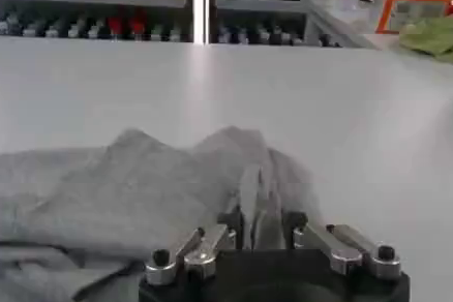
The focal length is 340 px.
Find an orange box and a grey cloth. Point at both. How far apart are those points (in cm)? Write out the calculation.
Orange box: pixel (408, 3), depth ≈ 71.5 cm
Grey cloth: pixel (41, 221), depth ≈ 20.8 cm
Difference across the image ≈ 57.2 cm
Depth difference = 71.5 − 20.8 = 50.7 cm
Distance = √(difference across the image² + depth difference²) = √(57.2² + 50.7²) = 76.4 cm
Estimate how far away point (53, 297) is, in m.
0.18
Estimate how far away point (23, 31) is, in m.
1.20
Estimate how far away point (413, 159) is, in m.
0.34
